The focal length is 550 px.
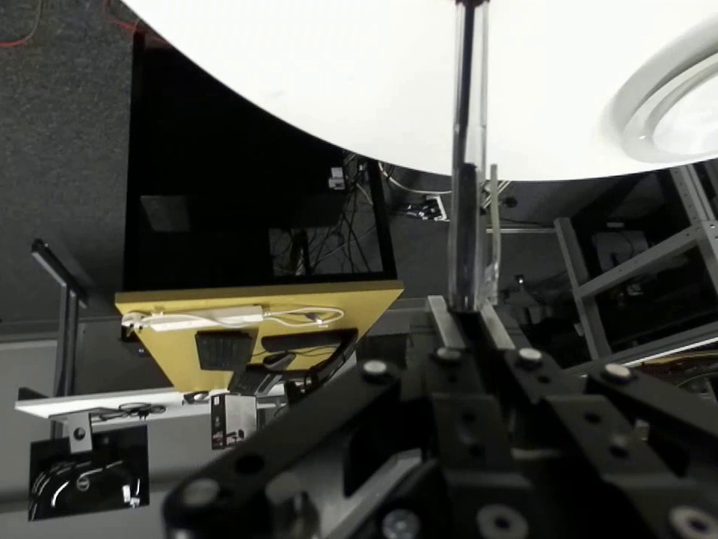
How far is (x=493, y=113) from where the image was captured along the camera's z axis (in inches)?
23.45

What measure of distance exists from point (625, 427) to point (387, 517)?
0.045 meters

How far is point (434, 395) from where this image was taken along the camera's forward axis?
4.31 inches

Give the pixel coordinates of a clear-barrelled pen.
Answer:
(464, 239)

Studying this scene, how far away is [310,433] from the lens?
0.099m

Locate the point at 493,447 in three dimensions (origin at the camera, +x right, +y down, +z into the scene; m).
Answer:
(0.022, 0.030, 0.090)

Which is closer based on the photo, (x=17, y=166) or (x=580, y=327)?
(x=17, y=166)

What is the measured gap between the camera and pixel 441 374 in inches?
4.72

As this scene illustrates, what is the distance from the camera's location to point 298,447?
95 millimetres

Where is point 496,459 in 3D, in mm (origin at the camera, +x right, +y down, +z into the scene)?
(22, 31, 87)

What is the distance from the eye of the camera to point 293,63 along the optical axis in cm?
49.6

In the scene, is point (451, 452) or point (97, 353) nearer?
point (451, 452)

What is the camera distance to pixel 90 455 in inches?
88.44

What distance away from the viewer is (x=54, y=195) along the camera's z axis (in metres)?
1.998

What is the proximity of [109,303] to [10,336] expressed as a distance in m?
0.692

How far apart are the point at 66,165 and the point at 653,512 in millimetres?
2095

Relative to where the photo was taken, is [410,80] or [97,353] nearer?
[410,80]

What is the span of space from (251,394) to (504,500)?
2114mm
